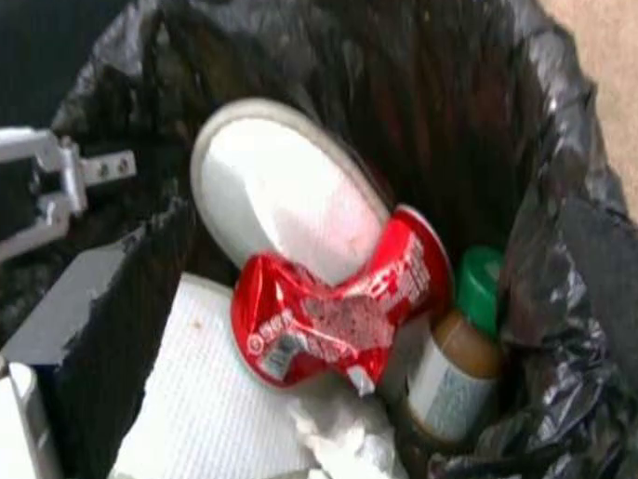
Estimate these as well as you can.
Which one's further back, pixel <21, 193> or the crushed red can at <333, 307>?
the crushed red can at <333, 307>
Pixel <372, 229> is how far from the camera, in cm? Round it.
about 28 centimeters
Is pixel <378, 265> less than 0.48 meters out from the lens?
yes
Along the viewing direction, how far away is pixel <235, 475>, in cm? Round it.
about 25 centimeters
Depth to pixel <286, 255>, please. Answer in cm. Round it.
about 28 centimeters
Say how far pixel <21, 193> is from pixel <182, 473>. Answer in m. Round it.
about 0.12 meters
